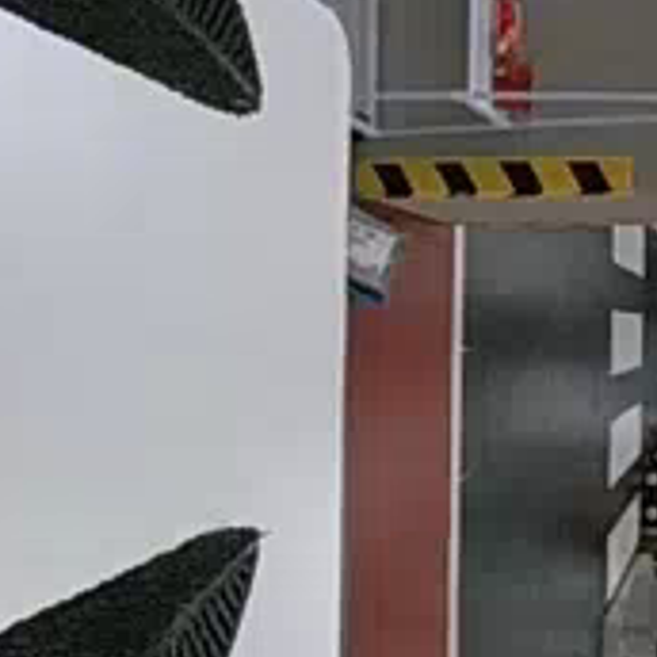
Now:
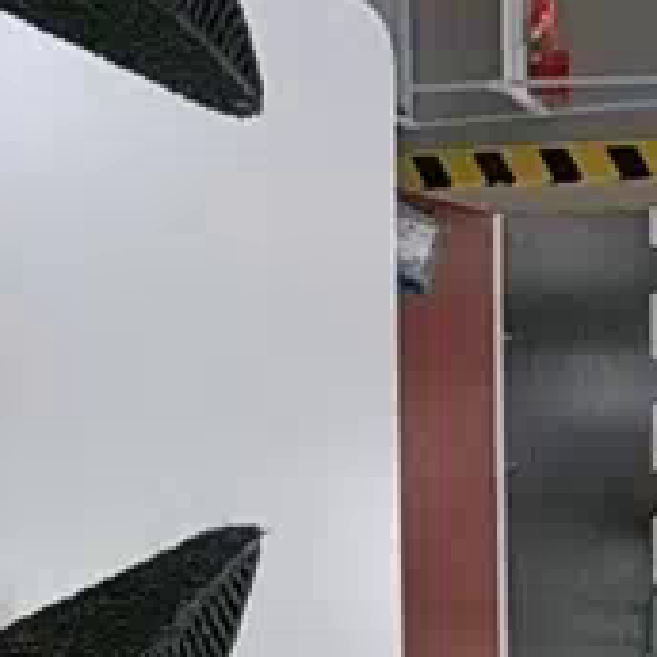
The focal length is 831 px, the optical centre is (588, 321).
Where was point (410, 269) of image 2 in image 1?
[368, 276]
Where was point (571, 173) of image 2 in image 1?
[532, 187]
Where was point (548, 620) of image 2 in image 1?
[498, 636]
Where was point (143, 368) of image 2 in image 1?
[79, 355]
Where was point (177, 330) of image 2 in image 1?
[116, 318]
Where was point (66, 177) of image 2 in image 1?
[8, 161]
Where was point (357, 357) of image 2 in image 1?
[301, 354]
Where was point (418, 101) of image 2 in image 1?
[382, 109]
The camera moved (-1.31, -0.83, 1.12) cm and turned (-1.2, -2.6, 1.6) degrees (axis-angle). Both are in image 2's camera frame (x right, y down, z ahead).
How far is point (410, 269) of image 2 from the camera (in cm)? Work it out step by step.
Same point in image 1: (368, 276)
Lens distortion: small
With the camera's turn undone = (368, 276) rotated by (1.2, 2.6, -1.6) degrees = (406, 265)
Disparity in x = 406 − 410 = -4 px, too small to triangulate
Depth by eye ≈ 223.4 cm
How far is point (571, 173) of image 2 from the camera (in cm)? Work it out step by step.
Same point in image 1: (532, 187)
Lens distortion: small
With the camera's turn undone = (532, 187) rotated by (1.2, 2.6, -1.6) degrees = (566, 170)
Disparity in x = 566 − 571 = -5 px, too small to triangulate
Depth by eye ≈ 225.5 cm
